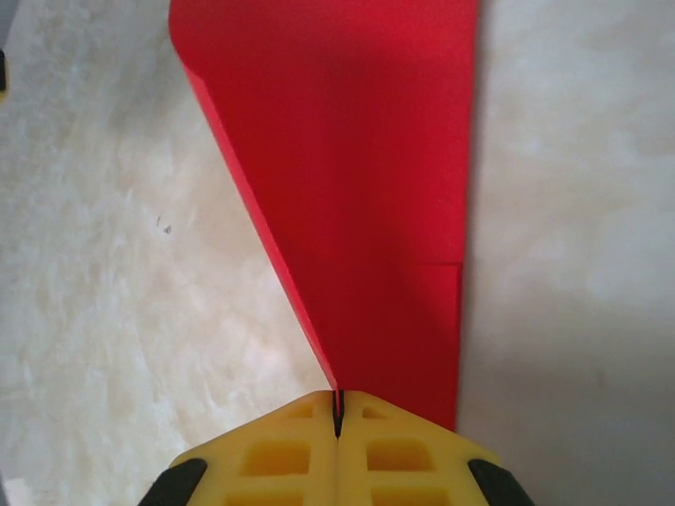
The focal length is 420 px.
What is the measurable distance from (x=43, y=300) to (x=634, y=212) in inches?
11.33

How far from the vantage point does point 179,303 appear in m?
0.159

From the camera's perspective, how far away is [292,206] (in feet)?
0.364

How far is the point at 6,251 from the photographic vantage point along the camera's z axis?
0.305 meters

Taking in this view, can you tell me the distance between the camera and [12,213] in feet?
1.031

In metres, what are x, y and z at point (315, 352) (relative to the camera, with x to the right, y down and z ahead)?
(-0.006, 0.024, 0.107)

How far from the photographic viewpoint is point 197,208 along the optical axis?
0.164m

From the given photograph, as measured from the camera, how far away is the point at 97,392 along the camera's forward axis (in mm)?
186

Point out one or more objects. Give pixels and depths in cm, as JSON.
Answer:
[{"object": "paper plane", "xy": [359, 190], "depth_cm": 10.7}]

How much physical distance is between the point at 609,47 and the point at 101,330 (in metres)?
0.214

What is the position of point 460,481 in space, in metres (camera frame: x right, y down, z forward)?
(0.017, 0.031, 0.058)

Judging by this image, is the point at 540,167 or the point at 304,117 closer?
the point at 540,167

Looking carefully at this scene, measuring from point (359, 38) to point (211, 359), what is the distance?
0.363ft

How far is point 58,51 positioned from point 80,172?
144 millimetres

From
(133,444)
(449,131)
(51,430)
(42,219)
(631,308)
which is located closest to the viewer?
(631,308)

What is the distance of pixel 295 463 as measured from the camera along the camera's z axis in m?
0.072

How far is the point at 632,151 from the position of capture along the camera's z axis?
79 millimetres

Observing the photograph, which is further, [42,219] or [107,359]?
[42,219]
